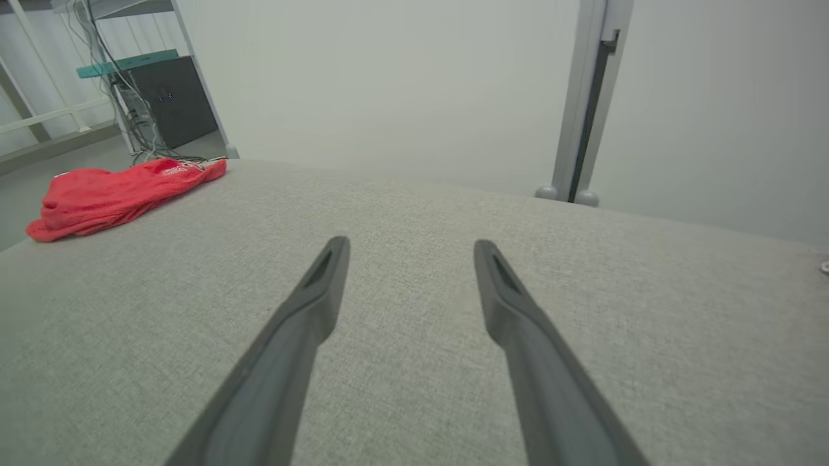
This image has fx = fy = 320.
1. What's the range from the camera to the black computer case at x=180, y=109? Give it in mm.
1801 millimeters
